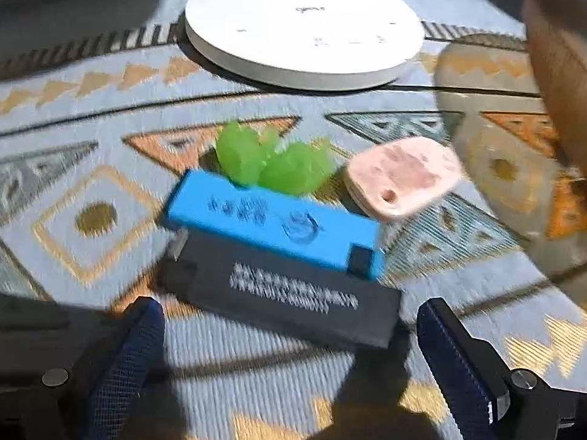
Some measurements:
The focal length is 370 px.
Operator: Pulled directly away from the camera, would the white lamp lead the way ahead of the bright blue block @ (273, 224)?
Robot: yes
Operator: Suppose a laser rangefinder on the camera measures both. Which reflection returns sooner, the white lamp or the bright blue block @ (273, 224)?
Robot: the bright blue block
